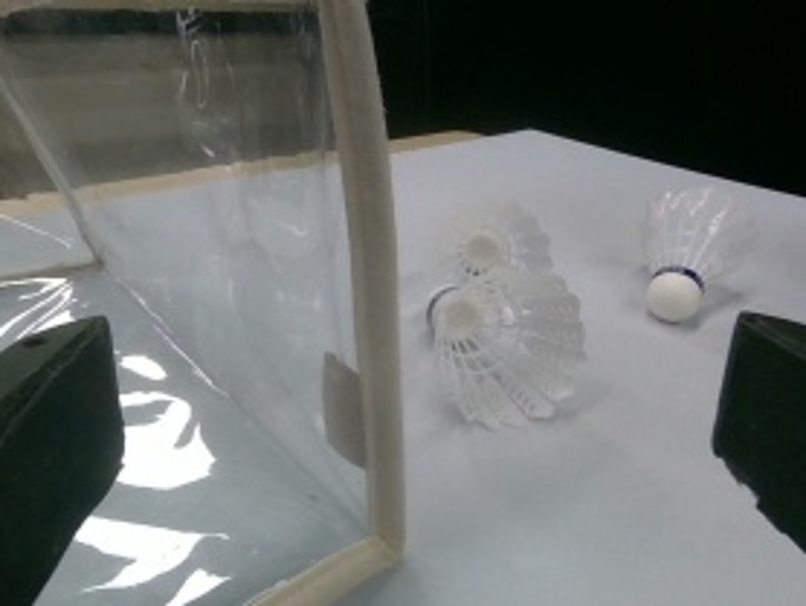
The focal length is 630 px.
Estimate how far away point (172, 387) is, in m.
0.244
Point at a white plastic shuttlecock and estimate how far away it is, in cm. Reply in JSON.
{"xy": [700, 233], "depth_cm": 33.8}
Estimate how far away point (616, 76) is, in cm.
91.4
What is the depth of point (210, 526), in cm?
18.5
